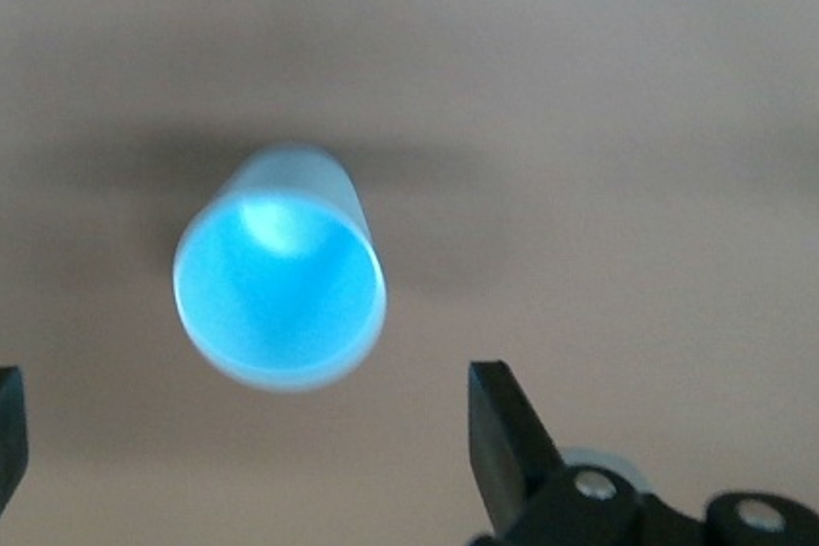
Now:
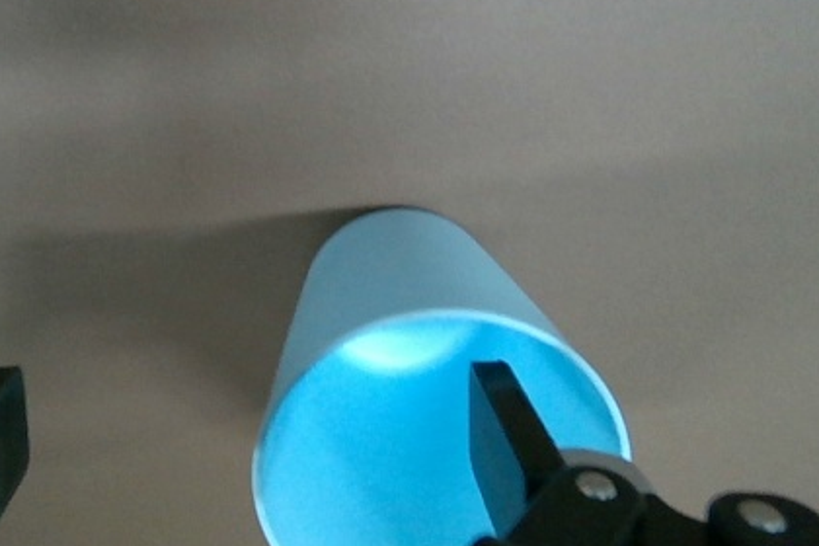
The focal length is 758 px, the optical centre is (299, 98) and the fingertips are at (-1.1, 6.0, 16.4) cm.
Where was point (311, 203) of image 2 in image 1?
[239, 129]
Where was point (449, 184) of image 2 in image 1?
[330, 131]
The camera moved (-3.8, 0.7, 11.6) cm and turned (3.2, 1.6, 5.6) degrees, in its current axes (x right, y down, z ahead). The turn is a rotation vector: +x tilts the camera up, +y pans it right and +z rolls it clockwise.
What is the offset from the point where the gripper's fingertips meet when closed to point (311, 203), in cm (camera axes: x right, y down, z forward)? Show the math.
Match in image 1: (239, 129)
Lens distortion: small
Without the rotation = (239, 129) rotated by (-3.2, -1.6, -5.6) degrees = (223, 178)
Shift in x = 223 − 311 = -88 px
Pixels from centre = 223 − 299 = -76 px
Depth = (focal length × move right − pixels from centre × move ahead) ÷ shift = (758 × (-3.8) − (-76) × 11.6) ÷ (-88) = (-2880.4 − (-881.6)) ÷ (-88) = -1998.8 ÷ (-88) = 22.7 cm
Right of the camera = (x − centre x) × depth ÷ focal length = (311 − 299) × 22.7 ÷ 758 = 0.4 cm
Down from the camera = (y − centre y) × depth ÷ focal length = (203 − 98) × 22.7 ÷ 758 = 3.1 cm
Offset = (right, down, depth) − fingertips = (0.4, 3.1, 22.7) − (-1.1, 6.0, 16.4) = (1.5, -2.9, 6.3) cm
Would closing now pinch that exact spot? no
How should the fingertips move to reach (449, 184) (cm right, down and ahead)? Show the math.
Match in image 1: (330, 131)
Lens distortion: small
Without the rotation = (330, 131) rotated by (-3.2, -1.6, -5.6) degrees = (314, 171)
Shift in x = 314 − 449 = -135 px
Pixels from centre = 314 − 299 = 15 px
Depth = (focal length × move right − pixels from centre × move ahead) ÷ shift = (758 × (-3.8) − 15 × 11.6) ÷ (-135) = (-2880.4 − 174) ÷ (-135) = -3054.4 ÷ (-135) = 22.6 cm
Right of the camera = (x − centre x) × depth ÷ focal length = (449 − 299) × 22.6 ÷ 758 = 4.5 cm
Down from the camera = (y − centre y) × depth ÷ focal length = (184 − 98) × 22.6 ÷ 758 = 2.6 cm
Offset = (right, down, depth) − fingertips = (4.5, 2.6, 22.6) − (-1.1, 6.0, 16.4) = (5.6, -3.4, 6.2) cm
Would closing now pinch that exact spot? no
